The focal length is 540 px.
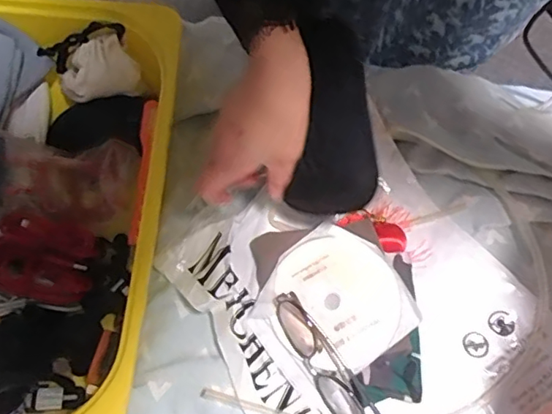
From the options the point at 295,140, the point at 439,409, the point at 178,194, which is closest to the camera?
the point at 295,140

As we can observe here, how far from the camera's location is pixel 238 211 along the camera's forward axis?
0.533 metres

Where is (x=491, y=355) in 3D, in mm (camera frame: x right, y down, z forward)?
(197, 135, 506)

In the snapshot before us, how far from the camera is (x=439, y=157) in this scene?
0.576m

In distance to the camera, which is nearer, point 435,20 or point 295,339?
point 295,339

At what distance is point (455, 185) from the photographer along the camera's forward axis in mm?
579

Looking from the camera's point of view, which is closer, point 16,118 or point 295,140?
point 295,140

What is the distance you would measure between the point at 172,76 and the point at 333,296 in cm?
25.7

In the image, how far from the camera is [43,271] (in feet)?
1.598

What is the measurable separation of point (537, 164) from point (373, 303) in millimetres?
232

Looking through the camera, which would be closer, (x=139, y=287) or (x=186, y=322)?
(x=139, y=287)

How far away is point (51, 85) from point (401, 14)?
1.334ft

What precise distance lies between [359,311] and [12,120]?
0.397 m

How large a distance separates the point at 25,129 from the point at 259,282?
0.976ft

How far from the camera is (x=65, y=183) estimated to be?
1.717 feet

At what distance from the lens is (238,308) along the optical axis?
1.593 feet

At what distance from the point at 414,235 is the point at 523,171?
0.130 metres

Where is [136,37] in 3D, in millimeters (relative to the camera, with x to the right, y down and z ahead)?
(-143, -173, 548)

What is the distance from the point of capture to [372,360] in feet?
1.608

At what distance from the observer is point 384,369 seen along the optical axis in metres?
0.490

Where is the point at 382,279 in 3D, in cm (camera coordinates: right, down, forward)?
(9.8, 6.7, 50.8)

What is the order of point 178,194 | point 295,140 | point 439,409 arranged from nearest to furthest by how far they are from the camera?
point 295,140, point 439,409, point 178,194

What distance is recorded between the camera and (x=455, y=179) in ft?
1.900
